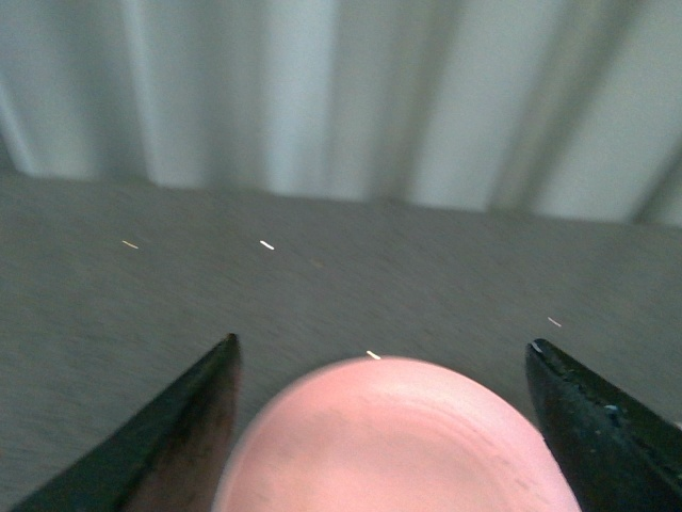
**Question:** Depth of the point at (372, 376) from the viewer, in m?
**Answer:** 0.334 meters.

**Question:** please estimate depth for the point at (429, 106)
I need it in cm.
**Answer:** 46.6 centimeters.

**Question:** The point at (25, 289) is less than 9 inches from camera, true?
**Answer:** No.

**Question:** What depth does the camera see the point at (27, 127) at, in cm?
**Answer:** 50.0 centimeters.

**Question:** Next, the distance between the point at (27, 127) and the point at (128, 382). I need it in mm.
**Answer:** 365 millimeters.

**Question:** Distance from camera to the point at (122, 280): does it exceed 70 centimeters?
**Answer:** No.

